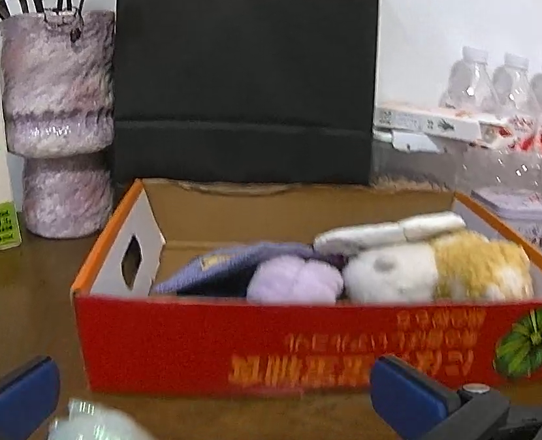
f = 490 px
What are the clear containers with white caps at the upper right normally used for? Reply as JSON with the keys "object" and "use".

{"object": "plastic bottles", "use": "holding drinks or other liquids"}

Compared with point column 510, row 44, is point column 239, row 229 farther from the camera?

no

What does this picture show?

An open cardboard box with a red front holds several soft, fuzzy items on a brown table, with a black panel, a fuzzy purplish container and clear plastic bottles behind it and gripper fingers at the bottom edge.

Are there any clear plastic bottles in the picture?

Yes, on the right.

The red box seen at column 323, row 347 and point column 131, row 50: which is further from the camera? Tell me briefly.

Point column 131, row 50 is deeper.

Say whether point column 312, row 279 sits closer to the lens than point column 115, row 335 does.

no

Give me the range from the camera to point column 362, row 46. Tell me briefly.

Looks like 43.9 cm.

